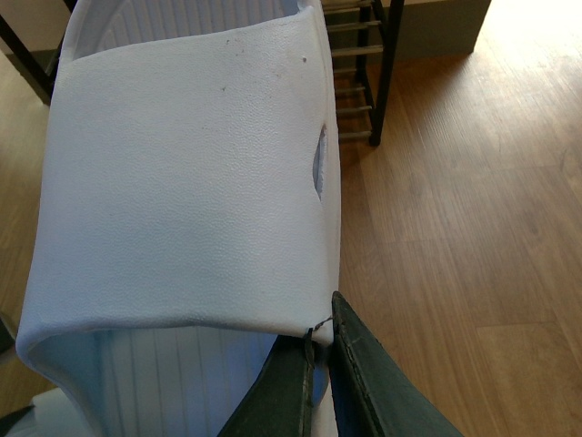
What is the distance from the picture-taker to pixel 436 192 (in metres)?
0.596

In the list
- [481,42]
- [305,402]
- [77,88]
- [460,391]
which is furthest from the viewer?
[481,42]

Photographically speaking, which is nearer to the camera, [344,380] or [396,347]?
[344,380]

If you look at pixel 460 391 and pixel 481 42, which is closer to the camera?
pixel 460 391

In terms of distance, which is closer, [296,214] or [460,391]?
[296,214]

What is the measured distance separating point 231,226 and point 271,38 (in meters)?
0.052

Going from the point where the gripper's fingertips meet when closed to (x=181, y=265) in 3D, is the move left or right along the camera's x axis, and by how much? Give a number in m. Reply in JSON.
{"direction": "left", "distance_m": 0.030}

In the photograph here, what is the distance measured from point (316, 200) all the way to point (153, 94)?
0.048 metres

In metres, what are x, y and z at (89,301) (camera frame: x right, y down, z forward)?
(-0.041, 0.016, 0.072)

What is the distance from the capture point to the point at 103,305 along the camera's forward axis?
0.234ft

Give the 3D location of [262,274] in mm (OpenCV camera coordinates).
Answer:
(-6, 10, 72)

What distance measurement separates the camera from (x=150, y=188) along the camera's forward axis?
7.9cm

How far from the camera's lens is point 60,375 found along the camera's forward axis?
95mm

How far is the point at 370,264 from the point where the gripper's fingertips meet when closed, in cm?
45.6

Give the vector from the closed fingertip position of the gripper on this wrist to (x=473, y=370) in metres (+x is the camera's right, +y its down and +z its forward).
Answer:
(0.224, 0.165, 0.357)

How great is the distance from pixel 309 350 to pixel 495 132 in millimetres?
712

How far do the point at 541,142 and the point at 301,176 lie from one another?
0.715m

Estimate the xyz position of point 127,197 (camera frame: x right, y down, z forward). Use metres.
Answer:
(-0.035, -0.006, 0.078)

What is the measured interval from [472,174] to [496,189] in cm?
4.6

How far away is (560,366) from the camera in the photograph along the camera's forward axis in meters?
0.452

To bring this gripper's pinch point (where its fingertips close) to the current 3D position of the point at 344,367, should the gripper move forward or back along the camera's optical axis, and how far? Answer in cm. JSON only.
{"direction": "back", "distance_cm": 2.8}

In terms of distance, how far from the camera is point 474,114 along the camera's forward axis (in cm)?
68.0

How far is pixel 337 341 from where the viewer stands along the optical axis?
0.075m

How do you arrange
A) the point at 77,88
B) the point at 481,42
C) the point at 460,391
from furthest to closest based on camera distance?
1. the point at 481,42
2. the point at 460,391
3. the point at 77,88

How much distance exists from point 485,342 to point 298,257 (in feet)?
1.616

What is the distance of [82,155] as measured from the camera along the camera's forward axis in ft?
0.283

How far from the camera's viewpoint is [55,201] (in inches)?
3.34
